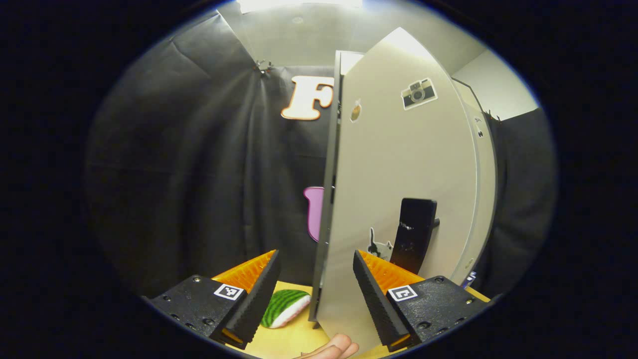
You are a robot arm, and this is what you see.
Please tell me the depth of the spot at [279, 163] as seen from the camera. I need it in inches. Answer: 24.7 in
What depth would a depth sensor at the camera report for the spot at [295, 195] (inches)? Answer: 24.9 in
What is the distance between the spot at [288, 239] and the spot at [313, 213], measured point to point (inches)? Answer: 7.3 in
